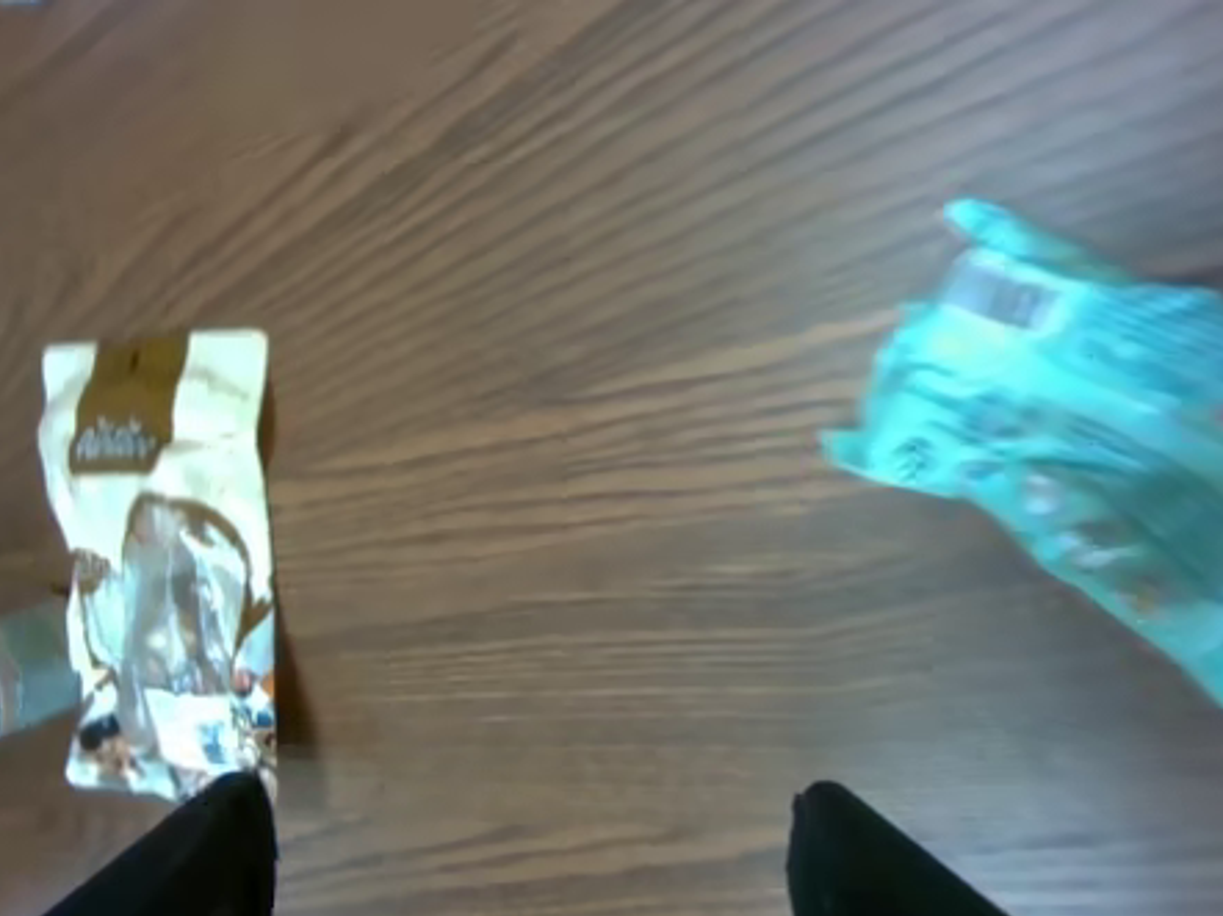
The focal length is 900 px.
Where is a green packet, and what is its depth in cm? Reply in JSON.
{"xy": [1191, 469], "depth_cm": 20.6}
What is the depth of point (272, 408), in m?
0.39
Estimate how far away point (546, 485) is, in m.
0.33
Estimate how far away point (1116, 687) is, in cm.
24.9
